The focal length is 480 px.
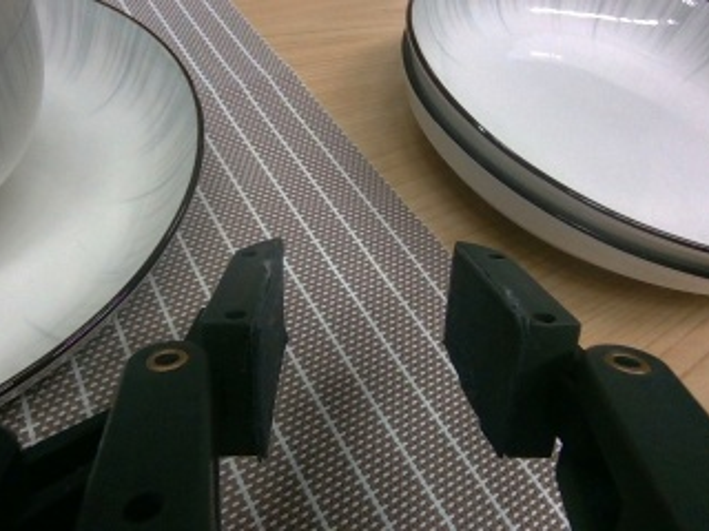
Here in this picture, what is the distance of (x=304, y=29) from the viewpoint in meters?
0.24

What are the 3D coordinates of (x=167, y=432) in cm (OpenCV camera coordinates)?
(-2.2, 2.0, 5.5)

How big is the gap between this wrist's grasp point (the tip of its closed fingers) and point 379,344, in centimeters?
2.8

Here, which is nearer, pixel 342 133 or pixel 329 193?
pixel 329 193

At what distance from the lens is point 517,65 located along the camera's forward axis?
0.726ft

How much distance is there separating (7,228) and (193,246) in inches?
2.03

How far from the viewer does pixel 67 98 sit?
0.16 meters

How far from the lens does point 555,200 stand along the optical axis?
0.13 m

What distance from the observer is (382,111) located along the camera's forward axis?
0.20m

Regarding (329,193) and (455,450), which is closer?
(455,450)

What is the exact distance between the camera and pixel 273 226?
0.16m

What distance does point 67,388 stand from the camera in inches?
4.49

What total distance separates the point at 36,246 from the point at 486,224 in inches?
5.64

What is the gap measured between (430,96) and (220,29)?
0.419ft

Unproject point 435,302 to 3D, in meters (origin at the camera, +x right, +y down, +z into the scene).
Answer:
(0.024, 0.011, 0.149)

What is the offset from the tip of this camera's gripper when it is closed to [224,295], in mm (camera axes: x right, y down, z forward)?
(-24, -3, -35)

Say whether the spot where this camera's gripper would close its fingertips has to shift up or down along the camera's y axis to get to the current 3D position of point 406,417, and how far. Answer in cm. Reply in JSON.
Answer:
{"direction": "down", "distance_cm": 3.2}

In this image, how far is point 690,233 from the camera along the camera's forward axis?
17.3cm

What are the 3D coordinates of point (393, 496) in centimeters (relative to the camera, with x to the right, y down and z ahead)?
(0.9, 5.4, 11.3)

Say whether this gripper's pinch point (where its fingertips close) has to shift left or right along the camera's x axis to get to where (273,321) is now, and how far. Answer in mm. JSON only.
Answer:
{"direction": "left", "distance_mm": 17}

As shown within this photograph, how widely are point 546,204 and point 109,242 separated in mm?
121

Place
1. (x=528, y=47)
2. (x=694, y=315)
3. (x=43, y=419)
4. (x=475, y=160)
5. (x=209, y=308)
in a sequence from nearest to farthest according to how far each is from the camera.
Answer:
(x=209, y=308)
(x=43, y=419)
(x=475, y=160)
(x=694, y=315)
(x=528, y=47)

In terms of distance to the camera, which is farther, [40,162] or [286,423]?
[40,162]

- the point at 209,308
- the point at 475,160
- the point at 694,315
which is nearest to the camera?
the point at 209,308

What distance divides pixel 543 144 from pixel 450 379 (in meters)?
0.10

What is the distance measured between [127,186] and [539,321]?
123 mm

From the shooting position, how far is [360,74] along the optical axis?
8.67 inches
